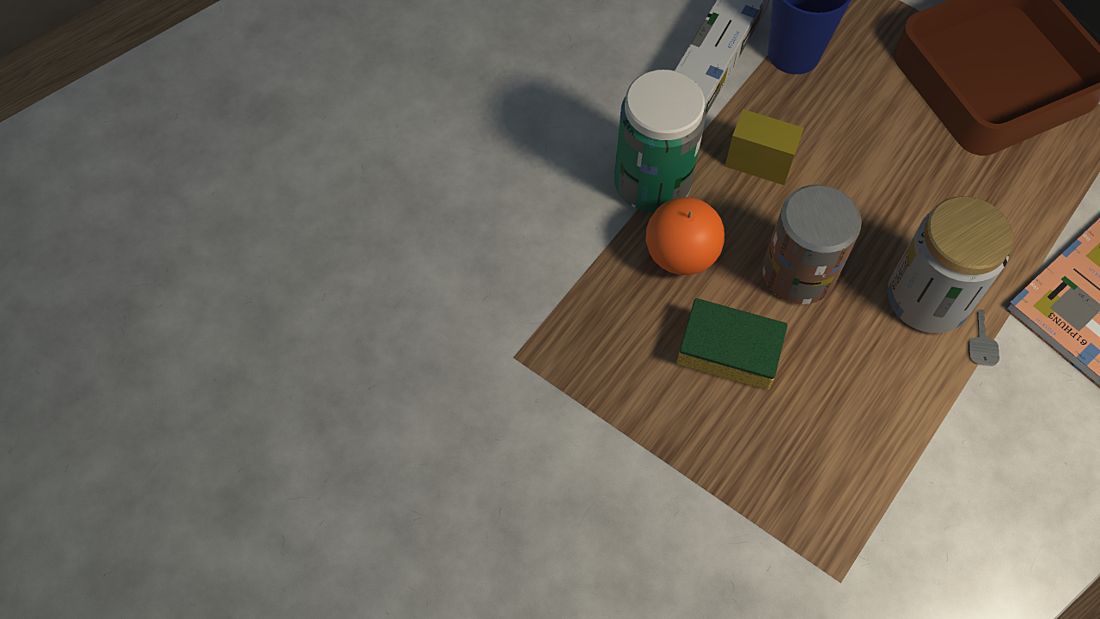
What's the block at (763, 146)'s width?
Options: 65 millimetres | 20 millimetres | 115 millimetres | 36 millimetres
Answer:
65 millimetres
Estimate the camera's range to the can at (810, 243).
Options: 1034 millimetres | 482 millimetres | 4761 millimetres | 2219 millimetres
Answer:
1034 millimetres
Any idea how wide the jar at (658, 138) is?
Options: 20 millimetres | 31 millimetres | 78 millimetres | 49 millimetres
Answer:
78 millimetres
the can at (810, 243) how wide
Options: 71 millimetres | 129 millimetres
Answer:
71 millimetres
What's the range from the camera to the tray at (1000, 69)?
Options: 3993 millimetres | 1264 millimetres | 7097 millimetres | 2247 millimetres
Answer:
1264 millimetres
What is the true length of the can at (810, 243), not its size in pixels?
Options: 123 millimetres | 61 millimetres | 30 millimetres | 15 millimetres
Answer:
123 millimetres
